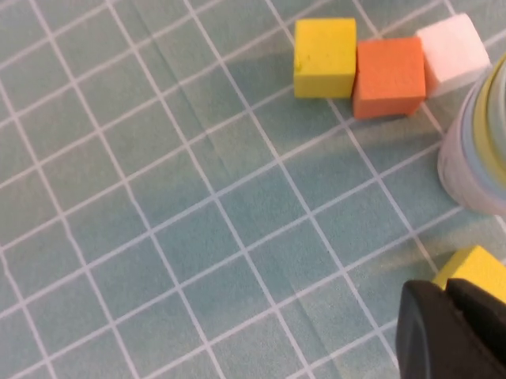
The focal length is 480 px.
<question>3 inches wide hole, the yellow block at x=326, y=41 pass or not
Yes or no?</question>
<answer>yes</answer>
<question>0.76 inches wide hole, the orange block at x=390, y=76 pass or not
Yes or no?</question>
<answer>no</answer>
